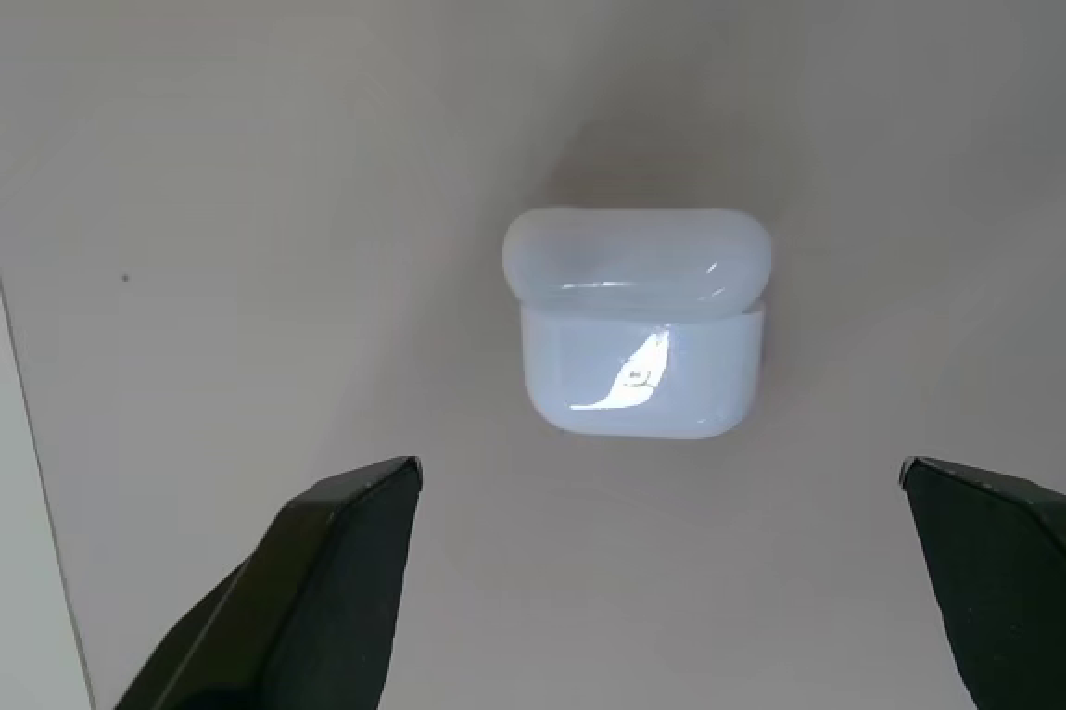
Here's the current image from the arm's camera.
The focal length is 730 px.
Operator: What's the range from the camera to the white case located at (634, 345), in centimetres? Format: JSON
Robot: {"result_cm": 13.4}
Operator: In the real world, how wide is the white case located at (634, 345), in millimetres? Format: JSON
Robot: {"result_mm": 45}
